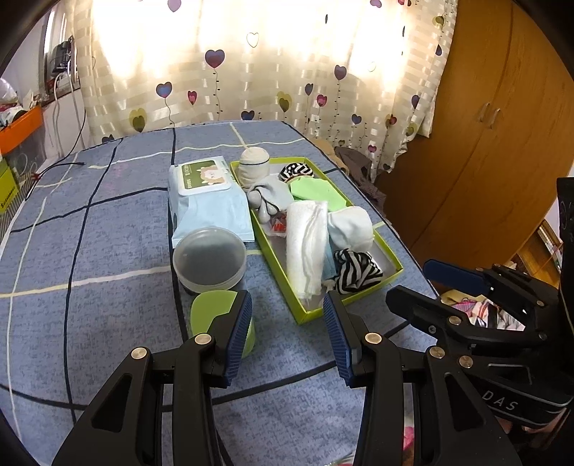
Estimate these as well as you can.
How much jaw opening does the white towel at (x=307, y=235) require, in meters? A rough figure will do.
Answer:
0.04 m
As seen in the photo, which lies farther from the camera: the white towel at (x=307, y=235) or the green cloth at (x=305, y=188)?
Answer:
the green cloth
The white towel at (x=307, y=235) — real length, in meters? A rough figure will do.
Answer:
0.10 m
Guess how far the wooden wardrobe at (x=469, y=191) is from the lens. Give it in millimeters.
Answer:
663 mm
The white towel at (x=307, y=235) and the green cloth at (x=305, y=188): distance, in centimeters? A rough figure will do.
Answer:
11 cm
